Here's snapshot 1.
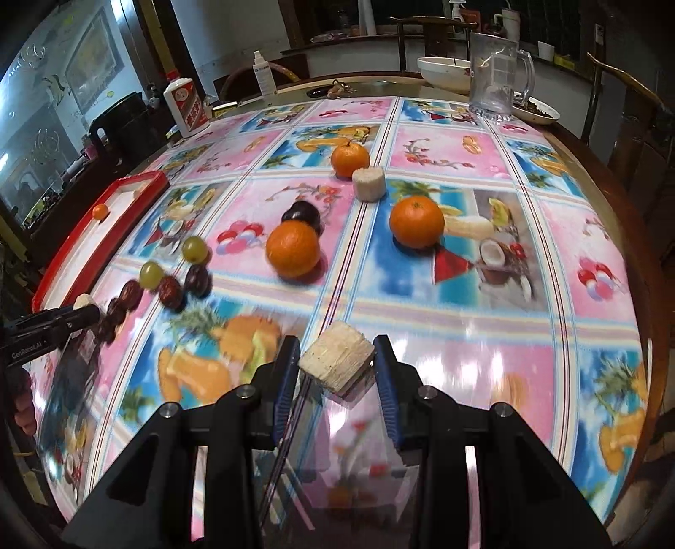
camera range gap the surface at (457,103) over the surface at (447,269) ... 0.199 meters
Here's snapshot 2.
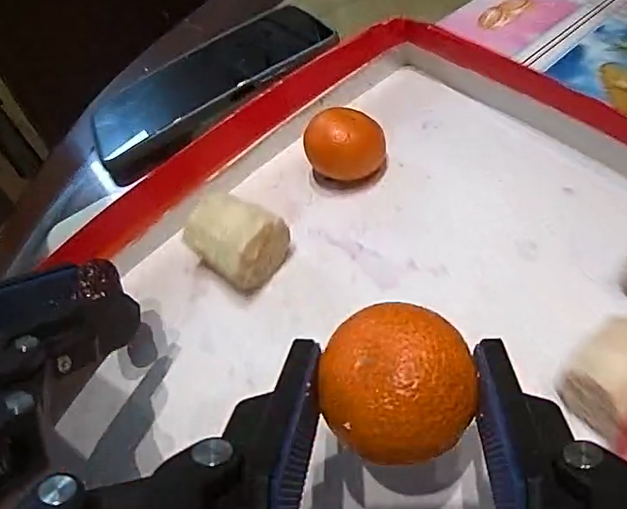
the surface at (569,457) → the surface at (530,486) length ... 0.008 meters
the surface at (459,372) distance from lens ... 0.100 meters
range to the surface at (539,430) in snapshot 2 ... 0.080 meters
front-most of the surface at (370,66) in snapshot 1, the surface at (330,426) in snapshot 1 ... the surface at (330,426) in snapshot 1
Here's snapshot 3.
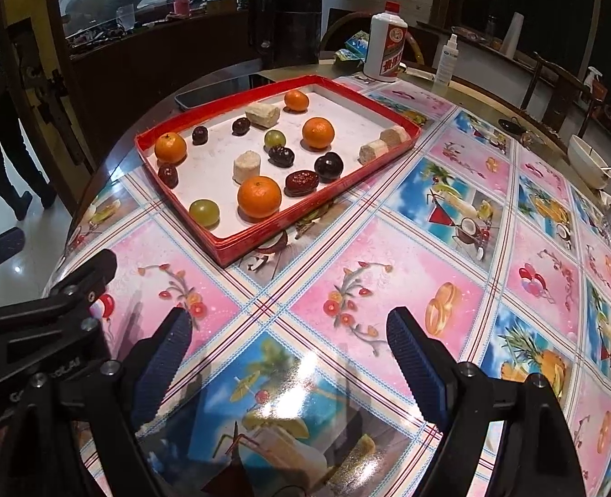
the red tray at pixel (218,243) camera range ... 0.182 meters
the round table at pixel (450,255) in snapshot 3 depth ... 0.235 meters
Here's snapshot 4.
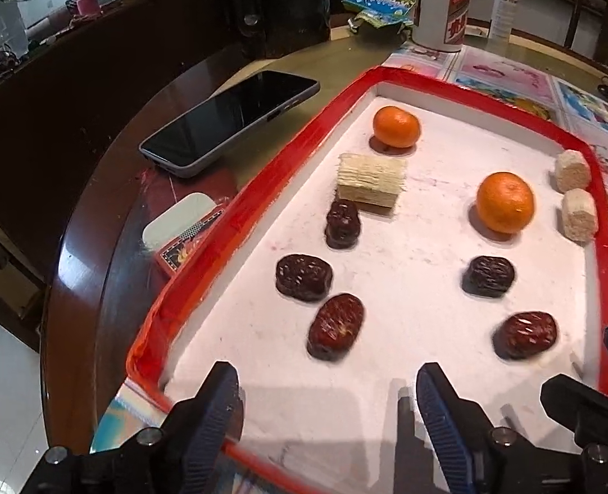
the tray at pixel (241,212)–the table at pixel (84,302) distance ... 0.150 meters
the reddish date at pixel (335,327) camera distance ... 0.134 meters
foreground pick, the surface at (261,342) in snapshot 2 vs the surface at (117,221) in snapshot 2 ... the surface at (261,342) in snapshot 2
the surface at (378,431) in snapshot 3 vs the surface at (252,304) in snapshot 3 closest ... the surface at (378,431) in snapshot 3
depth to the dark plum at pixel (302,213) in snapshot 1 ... 0.178 meters
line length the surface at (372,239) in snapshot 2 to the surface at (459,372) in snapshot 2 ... 0.111 meters
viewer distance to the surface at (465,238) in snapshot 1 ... 0.168 meters
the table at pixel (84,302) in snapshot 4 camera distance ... 0.218 meters
